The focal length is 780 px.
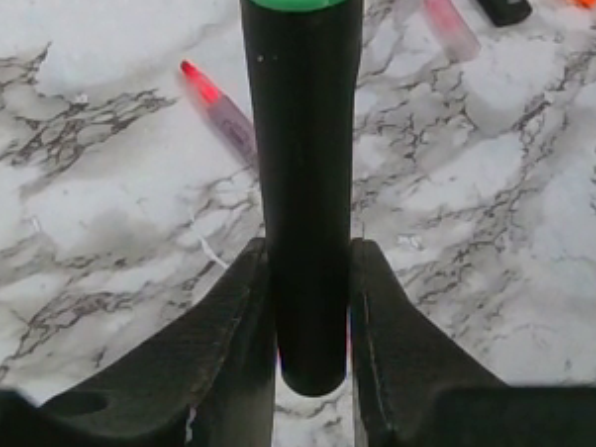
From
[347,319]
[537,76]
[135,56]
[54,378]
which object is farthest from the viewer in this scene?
[537,76]

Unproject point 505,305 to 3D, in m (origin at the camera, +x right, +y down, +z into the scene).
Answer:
(0.087, 0.034, 0.323)

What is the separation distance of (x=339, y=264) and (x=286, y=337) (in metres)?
0.019

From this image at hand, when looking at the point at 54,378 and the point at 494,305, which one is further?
the point at 494,305

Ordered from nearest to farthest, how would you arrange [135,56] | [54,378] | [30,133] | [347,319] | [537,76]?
1. [347,319]
2. [54,378]
3. [30,133]
4. [135,56]
5. [537,76]

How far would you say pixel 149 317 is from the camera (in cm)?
28.8

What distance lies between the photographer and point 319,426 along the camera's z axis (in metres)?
0.284

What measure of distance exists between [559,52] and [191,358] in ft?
1.187

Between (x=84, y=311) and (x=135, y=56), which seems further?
(x=135, y=56)

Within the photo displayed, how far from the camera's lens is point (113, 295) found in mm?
289

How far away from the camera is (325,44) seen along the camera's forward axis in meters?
0.099

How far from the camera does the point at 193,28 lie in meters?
0.353

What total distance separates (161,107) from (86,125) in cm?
3.2

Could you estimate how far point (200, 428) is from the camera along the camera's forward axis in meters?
0.069

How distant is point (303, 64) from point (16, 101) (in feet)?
0.808

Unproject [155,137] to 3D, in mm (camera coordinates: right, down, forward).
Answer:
(-58, -36, 323)

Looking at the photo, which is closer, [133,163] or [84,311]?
[84,311]

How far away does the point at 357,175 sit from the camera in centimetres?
33.7

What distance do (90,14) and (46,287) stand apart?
12.9 centimetres

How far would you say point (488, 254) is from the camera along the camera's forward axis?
13.13 inches

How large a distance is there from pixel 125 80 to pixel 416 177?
0.436 ft

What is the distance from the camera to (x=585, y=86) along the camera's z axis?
0.395 m

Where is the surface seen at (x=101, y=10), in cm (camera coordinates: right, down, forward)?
(-8.7, -9.5, 34.6)
